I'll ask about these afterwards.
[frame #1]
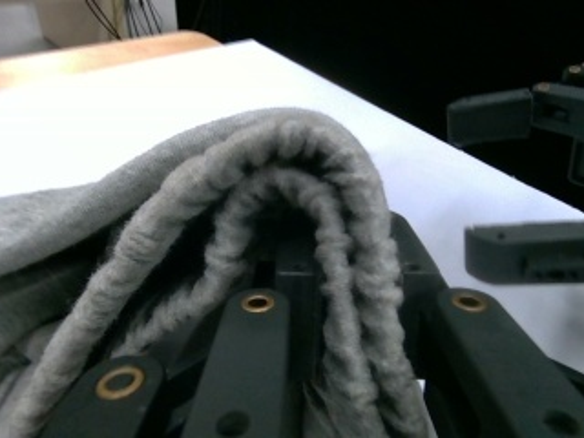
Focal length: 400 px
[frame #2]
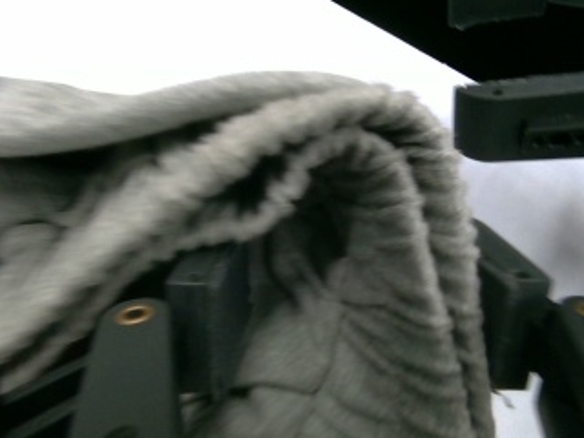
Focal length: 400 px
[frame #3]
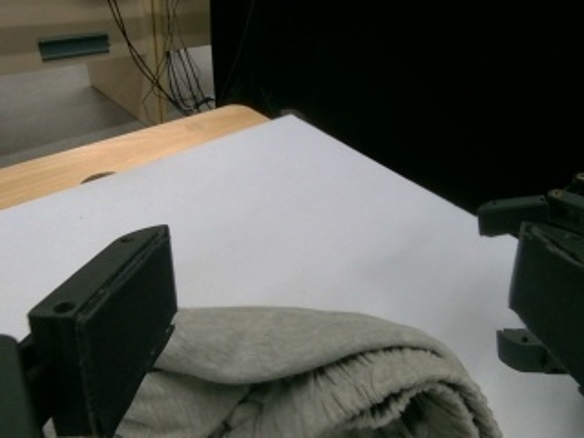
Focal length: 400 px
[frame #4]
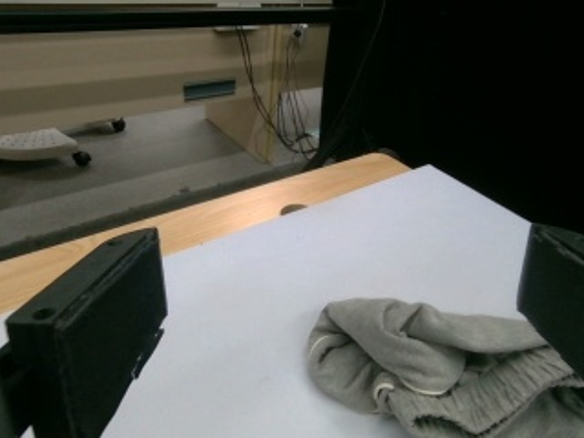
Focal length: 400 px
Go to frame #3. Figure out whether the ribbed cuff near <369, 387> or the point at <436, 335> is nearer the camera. The ribbed cuff near <369, 387>
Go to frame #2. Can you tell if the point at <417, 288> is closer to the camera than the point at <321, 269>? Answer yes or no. Yes
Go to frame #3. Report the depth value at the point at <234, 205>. 370 millimeters
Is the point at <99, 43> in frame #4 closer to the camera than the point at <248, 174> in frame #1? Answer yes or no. No
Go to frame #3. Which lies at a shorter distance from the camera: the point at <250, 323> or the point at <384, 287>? The point at <250, 323>
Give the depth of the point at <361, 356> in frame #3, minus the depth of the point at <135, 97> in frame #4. -1189 millimeters
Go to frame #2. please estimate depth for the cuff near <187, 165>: 68 millimeters
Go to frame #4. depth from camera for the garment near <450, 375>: 266 millimeters
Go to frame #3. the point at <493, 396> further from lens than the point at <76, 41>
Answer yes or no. No
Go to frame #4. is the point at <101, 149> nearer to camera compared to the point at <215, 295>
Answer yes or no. No
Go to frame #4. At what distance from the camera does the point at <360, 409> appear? 295 millimeters
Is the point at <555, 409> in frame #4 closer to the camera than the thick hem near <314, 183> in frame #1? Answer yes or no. No
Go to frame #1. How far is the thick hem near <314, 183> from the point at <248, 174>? 13 millimeters
